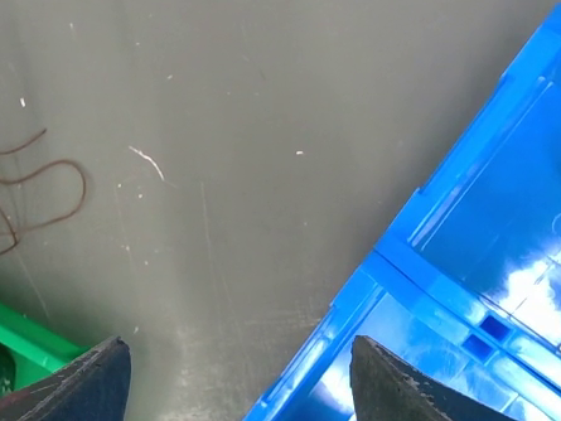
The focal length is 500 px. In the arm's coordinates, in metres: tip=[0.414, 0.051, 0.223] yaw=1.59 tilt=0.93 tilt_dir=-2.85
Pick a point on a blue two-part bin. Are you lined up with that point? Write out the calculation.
Blue two-part bin: at (483, 284)
Spot straight below the gripper: (330, 315)
Offset right in the image ≈ 0.087 m
Offset up in the image ≈ 0.018 m
Image right, in the arm's axes = (cos(yaw), sin(yaw)) = (cos(1.59), sin(1.59)) = (-0.019, 1.000)
Image up, in the arm's axes = (-sin(yaw), cos(yaw)) = (-1.000, -0.019)
Move = offset right × image right + offset up × image up = 0.087 × (-0.019, 1.000) + 0.018 × (-1.000, -0.019) = (-0.020, 0.087) m
New position = tip + move = (0.414, 0.051) + (-0.020, 0.087) = (0.394, 0.138) m
Length of the move = √((-0.020)² + 0.087²) = 0.089 m
Lined up (within 0.02 m)? 0.089 ≥ 0.02, so no
